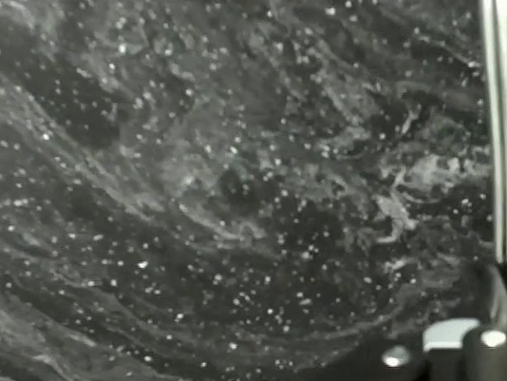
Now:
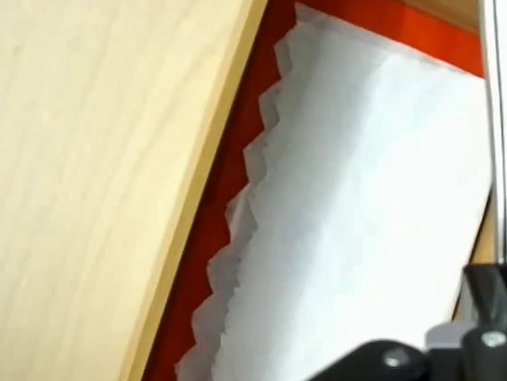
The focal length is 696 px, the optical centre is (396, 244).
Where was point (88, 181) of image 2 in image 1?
out of view
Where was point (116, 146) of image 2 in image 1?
out of view
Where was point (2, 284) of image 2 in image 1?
out of view
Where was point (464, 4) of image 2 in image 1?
out of view
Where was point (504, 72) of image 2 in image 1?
moved
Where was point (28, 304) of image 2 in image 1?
out of view
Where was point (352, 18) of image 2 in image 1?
out of view
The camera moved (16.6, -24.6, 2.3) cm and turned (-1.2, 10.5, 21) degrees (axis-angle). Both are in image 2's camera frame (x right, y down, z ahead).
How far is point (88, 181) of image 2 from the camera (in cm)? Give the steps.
Match in image 1: out of view, so can't triangulate
Depth ≈ 32.1 cm
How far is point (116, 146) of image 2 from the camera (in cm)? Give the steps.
Match in image 1: out of view, so can't triangulate
Depth ≈ 32.3 cm
